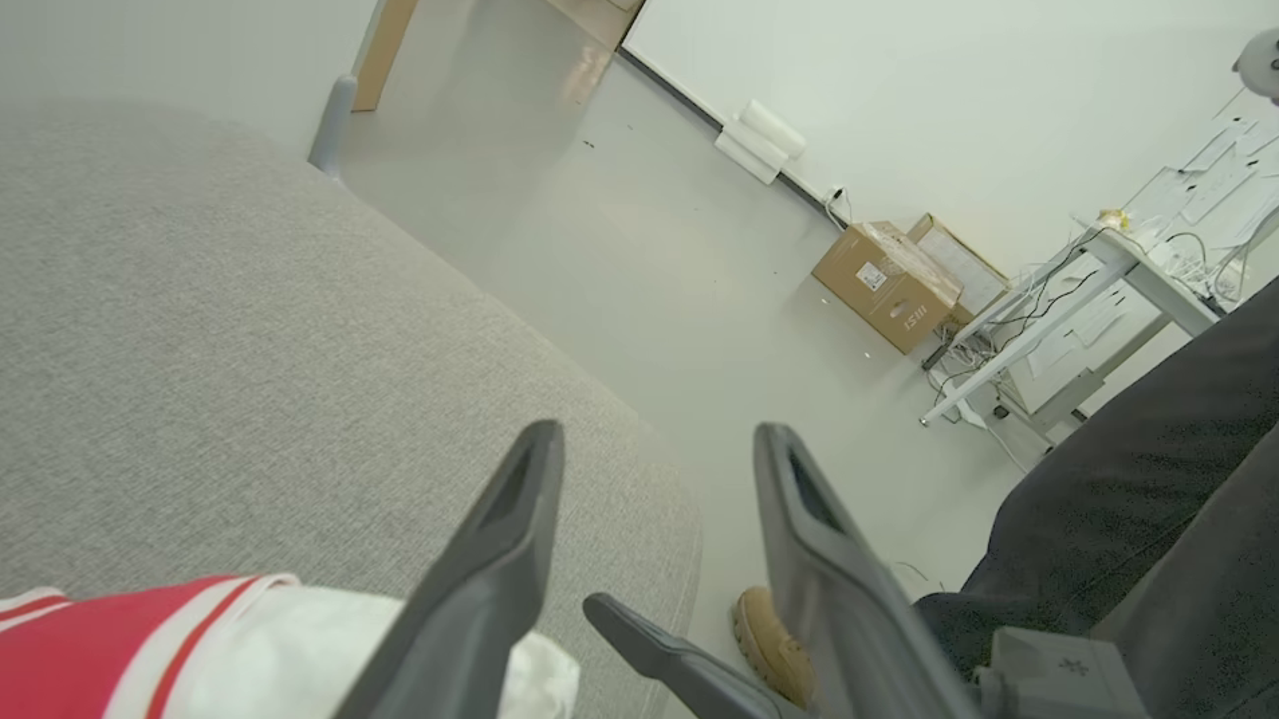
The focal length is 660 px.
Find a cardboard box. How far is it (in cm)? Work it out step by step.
Location: (873, 271)
Edge pixels: (840, 239), (938, 323)
Size in the image = √((938 − 840)² + (323 − 239)²) = 129 px
Physical size ≈ 51.9 cm
Depth = focal length × physical size / size in the image = 660 × 51.9 / 129 = 265.5 cm
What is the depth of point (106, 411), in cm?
25.1
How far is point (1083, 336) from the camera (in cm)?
268.5
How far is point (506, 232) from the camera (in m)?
1.553
